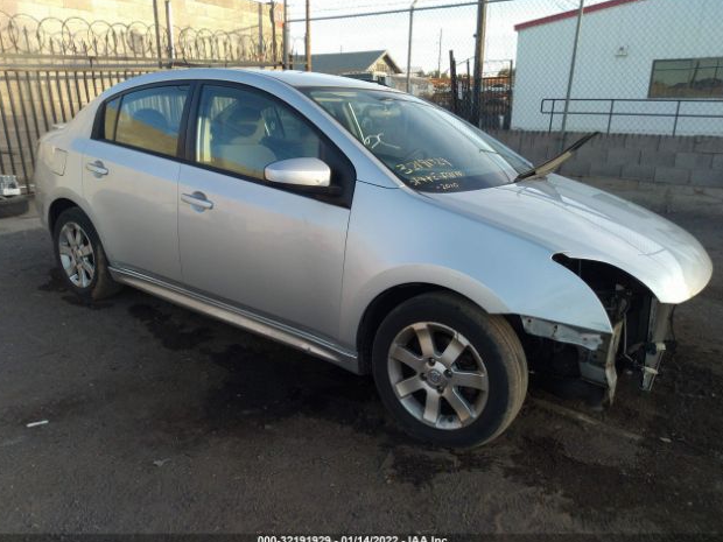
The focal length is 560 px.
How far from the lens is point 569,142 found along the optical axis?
809 centimetres

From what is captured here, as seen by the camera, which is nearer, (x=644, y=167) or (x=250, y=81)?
(x=250, y=81)

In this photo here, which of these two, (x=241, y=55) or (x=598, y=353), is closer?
(x=598, y=353)

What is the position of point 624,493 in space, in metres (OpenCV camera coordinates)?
(1.15, 0.98, 2.45)

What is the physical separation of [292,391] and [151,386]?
0.82 meters

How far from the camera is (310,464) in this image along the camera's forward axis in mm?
2599

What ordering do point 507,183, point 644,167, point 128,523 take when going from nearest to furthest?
point 128,523 → point 507,183 → point 644,167

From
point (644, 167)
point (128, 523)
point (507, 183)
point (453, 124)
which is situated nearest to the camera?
point (128, 523)

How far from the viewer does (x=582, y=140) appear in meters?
3.96

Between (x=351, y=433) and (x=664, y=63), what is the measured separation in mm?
19444

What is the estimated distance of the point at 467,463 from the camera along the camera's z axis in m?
2.64

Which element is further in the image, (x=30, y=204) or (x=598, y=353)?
(x=30, y=204)

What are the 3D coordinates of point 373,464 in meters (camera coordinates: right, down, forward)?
(0.06, 0.91, 2.61)

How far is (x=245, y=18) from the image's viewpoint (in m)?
13.5

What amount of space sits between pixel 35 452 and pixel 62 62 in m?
9.07

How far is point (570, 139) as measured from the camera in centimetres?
808

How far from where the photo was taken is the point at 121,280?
13.4 feet

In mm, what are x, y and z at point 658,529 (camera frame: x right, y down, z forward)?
(1193, 1041, 2251)

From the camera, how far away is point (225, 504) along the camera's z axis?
7.65 ft

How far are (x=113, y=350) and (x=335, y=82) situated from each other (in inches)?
89.3

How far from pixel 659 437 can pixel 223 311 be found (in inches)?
98.6

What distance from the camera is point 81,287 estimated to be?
440cm

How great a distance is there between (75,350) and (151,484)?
162 cm
